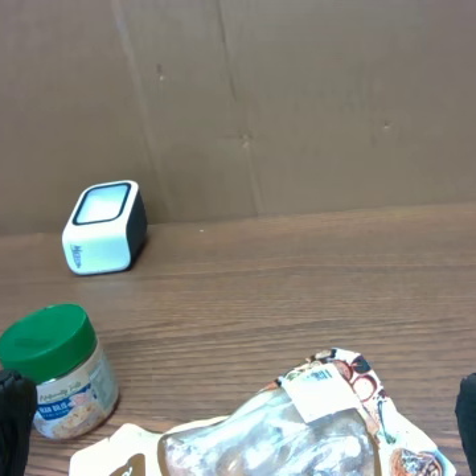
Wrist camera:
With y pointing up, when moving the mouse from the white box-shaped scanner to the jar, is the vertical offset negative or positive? negative
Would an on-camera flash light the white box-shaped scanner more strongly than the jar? no
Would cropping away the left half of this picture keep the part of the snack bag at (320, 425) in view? yes
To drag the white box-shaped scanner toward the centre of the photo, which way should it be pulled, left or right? right
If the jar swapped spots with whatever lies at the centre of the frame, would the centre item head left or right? left
